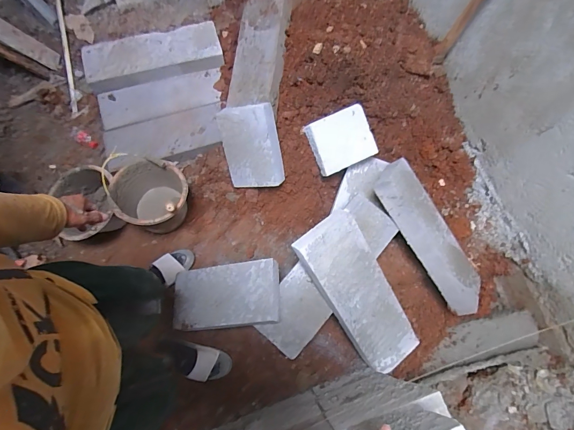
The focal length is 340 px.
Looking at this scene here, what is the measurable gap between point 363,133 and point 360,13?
518mm

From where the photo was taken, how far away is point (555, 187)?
1116mm

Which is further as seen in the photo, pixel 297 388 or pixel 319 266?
pixel 297 388

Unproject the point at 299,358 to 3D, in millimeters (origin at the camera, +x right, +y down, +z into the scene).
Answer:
(44, 525, 1250)

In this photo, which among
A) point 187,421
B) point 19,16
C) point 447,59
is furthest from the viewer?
point 19,16

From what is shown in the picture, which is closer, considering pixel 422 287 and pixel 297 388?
pixel 297 388

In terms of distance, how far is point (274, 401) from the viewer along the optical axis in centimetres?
117.9

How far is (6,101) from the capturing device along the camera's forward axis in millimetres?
1552

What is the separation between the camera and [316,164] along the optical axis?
1298 millimetres

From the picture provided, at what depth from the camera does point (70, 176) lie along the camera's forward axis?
127.3 cm

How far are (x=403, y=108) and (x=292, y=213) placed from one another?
1.997 feet

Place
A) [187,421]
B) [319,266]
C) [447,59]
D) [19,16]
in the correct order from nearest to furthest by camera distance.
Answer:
[319,266], [187,421], [447,59], [19,16]

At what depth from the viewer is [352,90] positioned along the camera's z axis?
4.111 feet

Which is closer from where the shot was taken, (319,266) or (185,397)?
(319,266)

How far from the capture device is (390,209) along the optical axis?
1.190 metres

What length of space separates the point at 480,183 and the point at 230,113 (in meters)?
1.039

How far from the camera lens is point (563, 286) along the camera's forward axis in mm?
1202

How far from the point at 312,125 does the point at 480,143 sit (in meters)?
0.707

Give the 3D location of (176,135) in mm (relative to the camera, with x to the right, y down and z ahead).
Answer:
(-470, -339, 1457)

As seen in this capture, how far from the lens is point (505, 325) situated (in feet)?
4.355

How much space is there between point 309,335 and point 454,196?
0.836 m

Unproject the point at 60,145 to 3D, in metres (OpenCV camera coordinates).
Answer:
(-1.027, -0.318, 1.553)

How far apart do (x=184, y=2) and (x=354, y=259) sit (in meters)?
1.658
